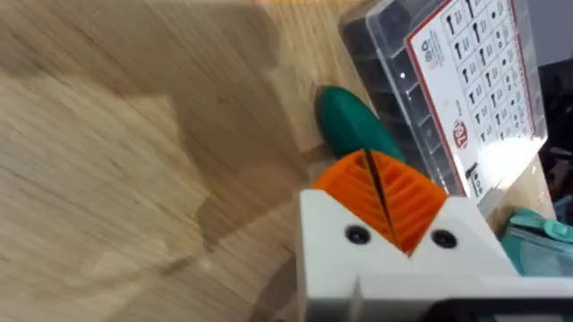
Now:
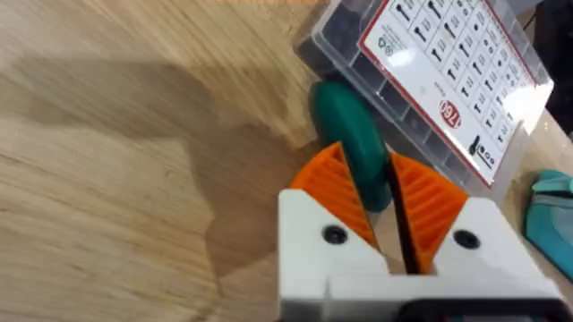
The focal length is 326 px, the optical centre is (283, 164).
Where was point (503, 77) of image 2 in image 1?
[511, 116]
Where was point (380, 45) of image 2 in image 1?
[423, 48]
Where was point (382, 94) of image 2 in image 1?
[411, 95]
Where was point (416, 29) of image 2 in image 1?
[456, 45]
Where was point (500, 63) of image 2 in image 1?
[512, 102]
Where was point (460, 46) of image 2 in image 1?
[487, 74]
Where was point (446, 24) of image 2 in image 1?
[481, 49]
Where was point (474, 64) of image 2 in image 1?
[492, 96]
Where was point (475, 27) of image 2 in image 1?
[503, 61]
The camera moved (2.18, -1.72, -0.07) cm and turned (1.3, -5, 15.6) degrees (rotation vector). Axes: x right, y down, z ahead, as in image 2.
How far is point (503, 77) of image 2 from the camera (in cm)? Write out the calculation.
Same point in image 1: (511, 116)
Lens distortion: small
With the camera's turn undone = (511, 116) rotated by (-1.3, 5, -15.6) degrees = (532, 53)
Parallax in x = 532 - 503 = 29 px
Pixels from centre = 532 - 283 = 249 px
Depth = (focal length * move right - pixels from centre * move ahead) / parallax = (326 * 2.18 - 249 * (-0.07)) / 29 = (710.68 - (-17.43)) / 29 = 728.11 / 29 = 25.1 cm
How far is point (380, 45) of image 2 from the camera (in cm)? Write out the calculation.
Same point in image 1: (423, 48)
Lens distortion: small
With the camera's turn undone = (423, 48) rotated by (-1.3, 5, -15.6) degrees = (419, 14)
Parallax in x = 419 - 380 = 39 px
Pixels from centre = 419 - 283 = 136 px
Depth = (focal length * move right - pixels from centre * move ahead) / parallax = (326 * 2.18 - 136 * (-0.07)) / 39 = (710.68 - (-9.52)) / 39 = 720.2 / 39 = 18.5 cm
